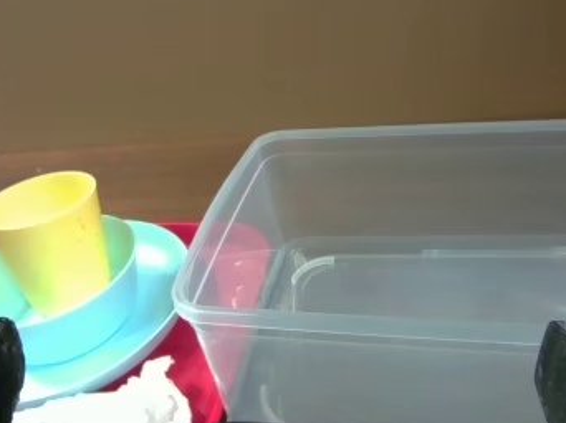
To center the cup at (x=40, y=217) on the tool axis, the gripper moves 0.162 meters to the left and 0.120 meters down.
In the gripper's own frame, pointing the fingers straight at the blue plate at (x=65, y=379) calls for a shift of 0.130 meters to the left and 0.188 meters down.
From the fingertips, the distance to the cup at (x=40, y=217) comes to 0.310 meters.
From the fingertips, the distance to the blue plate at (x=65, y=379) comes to 0.280 meters.
